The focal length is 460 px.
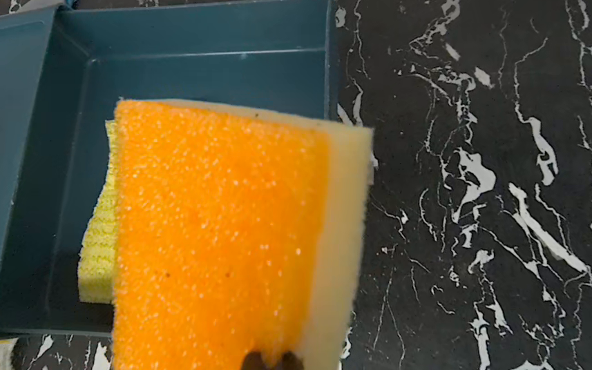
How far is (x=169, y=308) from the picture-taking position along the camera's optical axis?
0.106m

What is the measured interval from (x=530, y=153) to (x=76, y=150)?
1.148 ft

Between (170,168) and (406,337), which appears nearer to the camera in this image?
(170,168)

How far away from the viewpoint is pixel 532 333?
0.366 m

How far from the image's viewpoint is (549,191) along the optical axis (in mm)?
376

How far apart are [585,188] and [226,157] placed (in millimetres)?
360

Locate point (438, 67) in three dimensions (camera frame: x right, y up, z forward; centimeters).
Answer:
(12.9, 10.2, 42.1)

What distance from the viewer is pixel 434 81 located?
1.376 ft

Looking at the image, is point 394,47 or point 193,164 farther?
point 394,47

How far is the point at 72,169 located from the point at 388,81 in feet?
0.921

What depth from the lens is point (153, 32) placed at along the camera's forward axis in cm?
32.2

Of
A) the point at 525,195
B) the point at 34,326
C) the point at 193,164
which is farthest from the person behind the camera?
the point at 525,195

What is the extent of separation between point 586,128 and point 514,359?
0.571 feet

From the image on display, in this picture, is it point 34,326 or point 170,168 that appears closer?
point 170,168

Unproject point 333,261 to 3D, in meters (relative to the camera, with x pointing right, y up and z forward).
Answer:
(0.008, -0.014, 0.101)

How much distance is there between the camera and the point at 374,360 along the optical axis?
0.398 metres

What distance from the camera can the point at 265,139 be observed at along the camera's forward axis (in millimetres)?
91

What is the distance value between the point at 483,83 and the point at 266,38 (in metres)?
0.201

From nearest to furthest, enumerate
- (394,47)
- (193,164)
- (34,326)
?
(193,164), (34,326), (394,47)

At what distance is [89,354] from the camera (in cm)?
49.0

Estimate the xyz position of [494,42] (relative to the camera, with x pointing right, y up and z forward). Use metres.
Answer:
(0.176, 0.120, 0.408)

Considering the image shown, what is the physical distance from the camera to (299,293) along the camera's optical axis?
93mm

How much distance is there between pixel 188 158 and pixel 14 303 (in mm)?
226
